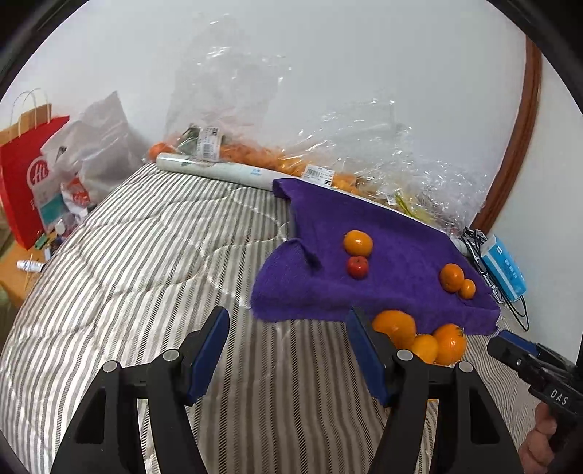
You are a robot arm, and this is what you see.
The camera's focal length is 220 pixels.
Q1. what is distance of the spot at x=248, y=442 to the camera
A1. 9.7 centimetres

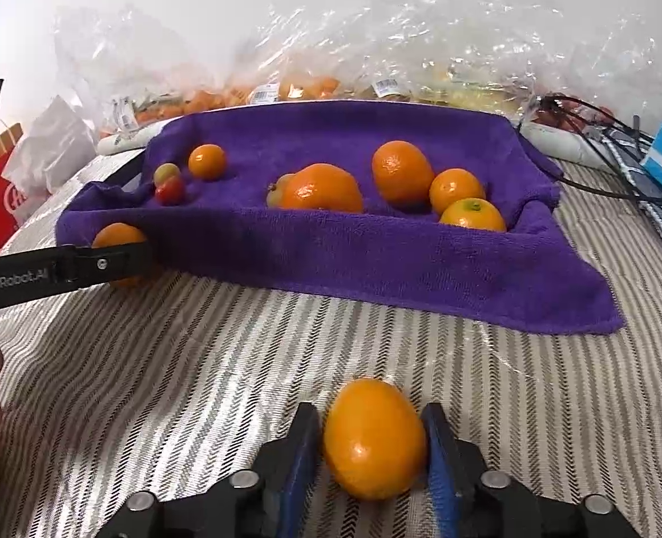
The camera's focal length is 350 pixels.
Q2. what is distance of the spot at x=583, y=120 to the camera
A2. 26.5 centimetres

